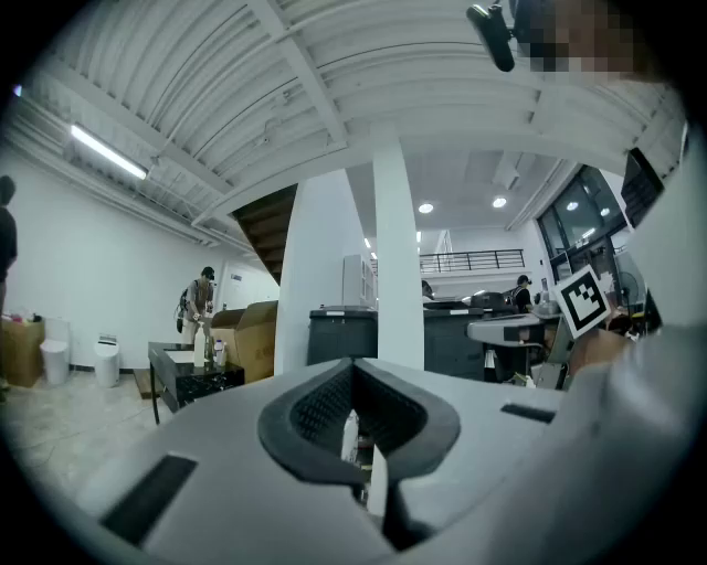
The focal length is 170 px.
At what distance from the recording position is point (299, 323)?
1414 mm

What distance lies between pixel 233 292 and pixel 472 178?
7374 millimetres

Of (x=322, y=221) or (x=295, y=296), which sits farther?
(x=322, y=221)

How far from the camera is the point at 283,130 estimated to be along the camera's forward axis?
126.0 cm

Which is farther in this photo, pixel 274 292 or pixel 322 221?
pixel 274 292

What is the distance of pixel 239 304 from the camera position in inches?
145.99

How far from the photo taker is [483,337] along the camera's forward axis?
18.3cm

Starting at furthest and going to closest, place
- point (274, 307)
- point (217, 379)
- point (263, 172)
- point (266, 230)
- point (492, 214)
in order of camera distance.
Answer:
point (492, 214) > point (266, 230) > point (263, 172) > point (274, 307) > point (217, 379)

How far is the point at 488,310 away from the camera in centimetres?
113.6

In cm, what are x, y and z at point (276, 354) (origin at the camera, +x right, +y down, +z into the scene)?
(-60.1, 61.3, 120.4)

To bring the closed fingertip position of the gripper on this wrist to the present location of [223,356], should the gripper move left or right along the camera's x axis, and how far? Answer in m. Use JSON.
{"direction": "left", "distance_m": 0.983}

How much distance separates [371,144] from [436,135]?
598 millimetres

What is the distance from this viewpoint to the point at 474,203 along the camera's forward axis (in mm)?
4991

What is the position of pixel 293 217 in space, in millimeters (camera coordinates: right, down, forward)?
(-569, -597, 1525)

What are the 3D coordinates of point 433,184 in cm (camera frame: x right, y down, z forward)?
(256.3, -294.4, 448.8)

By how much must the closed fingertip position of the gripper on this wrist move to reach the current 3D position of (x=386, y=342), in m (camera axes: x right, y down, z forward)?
(0.156, 0.250, 0.639)

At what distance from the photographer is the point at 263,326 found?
1.311 m

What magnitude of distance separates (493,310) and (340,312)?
4.147ft

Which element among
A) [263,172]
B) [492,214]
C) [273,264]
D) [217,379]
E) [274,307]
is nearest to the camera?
[217,379]

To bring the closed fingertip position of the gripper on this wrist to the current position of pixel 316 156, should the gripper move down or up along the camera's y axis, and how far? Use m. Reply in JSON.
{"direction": "up", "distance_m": 1.221}

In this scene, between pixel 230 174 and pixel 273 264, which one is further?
pixel 273 264

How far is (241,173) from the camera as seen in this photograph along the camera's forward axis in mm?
1724

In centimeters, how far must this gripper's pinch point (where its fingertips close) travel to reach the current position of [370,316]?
106.3

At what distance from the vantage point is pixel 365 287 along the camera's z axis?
8.106ft

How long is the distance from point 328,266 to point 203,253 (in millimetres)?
3040

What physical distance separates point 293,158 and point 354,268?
64.78 inches

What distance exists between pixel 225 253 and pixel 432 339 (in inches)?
174.52
